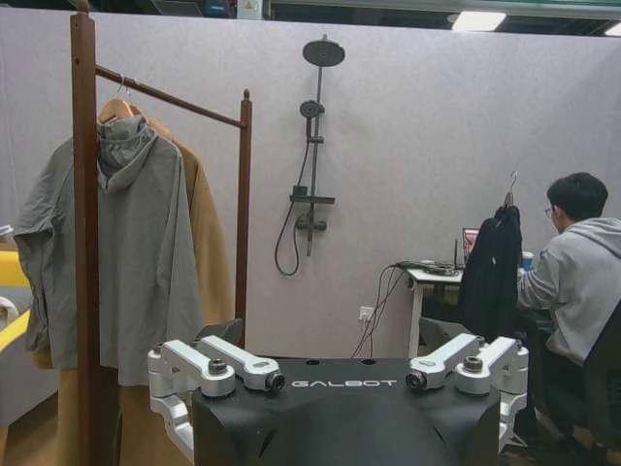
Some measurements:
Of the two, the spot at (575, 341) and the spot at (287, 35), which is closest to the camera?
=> The spot at (575, 341), it seems.
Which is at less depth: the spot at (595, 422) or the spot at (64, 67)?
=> Looks like the spot at (595, 422).
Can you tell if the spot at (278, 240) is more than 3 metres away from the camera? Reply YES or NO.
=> NO
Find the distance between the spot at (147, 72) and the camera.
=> That's 2.38 metres.
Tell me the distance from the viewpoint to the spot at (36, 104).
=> The spot at (36, 104) sits about 2.40 metres away.
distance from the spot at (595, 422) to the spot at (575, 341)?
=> The distance is about 0.27 metres.
